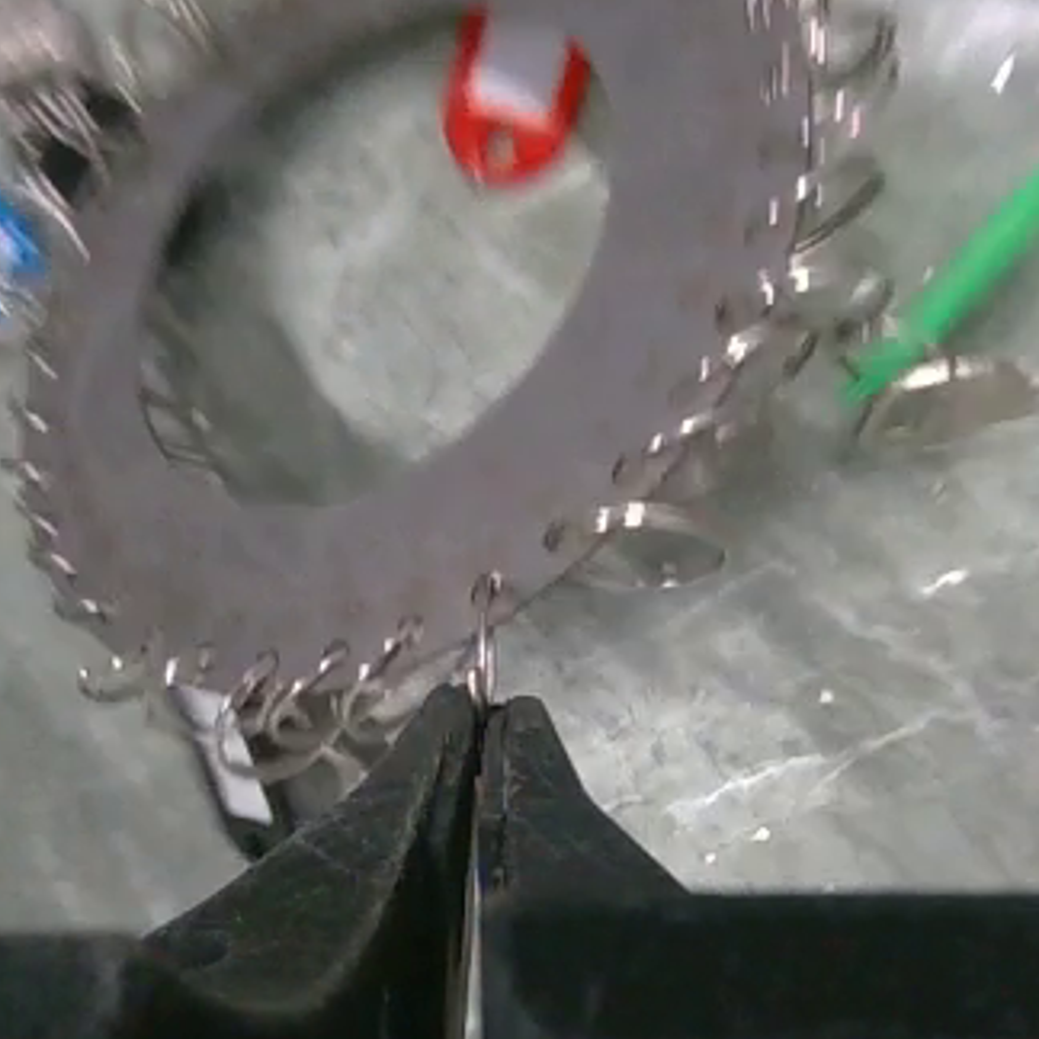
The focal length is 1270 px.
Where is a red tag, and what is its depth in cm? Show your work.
Pixel: (517, 78)
Edge pixels: (488, 184), (532, 26)
Size in pixels = √((532 - 488)² + (184 - 26)²) = 164 px
Physical size ≈ 2.6 cm
Depth = focal length · physical size / size in pixels = 1270 · 2.6 / 164 = 20.1 cm
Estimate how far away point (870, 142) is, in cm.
19.5
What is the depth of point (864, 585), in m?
0.198
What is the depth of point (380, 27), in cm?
21.8
